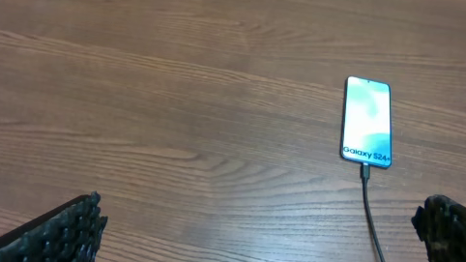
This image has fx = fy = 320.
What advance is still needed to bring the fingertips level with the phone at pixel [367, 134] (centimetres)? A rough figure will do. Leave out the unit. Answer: 34
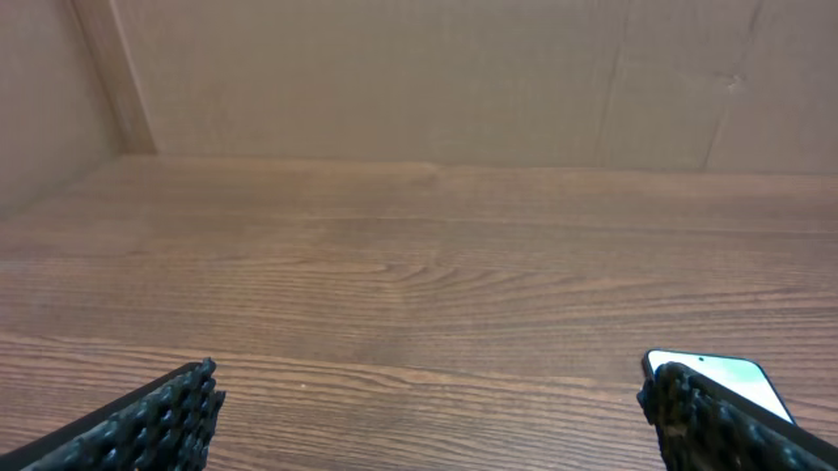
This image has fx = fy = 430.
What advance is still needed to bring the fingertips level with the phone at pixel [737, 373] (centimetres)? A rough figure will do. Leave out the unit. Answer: 15
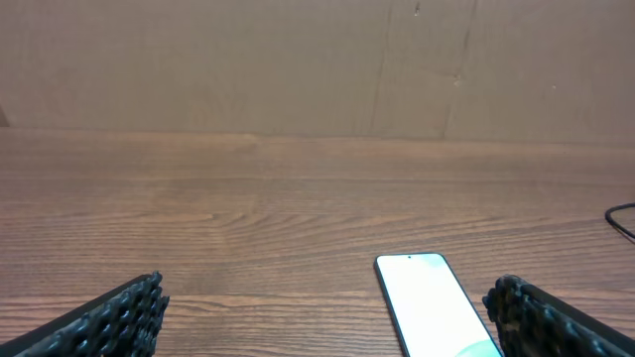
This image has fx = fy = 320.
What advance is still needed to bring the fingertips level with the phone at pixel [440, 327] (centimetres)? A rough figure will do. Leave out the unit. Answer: 12
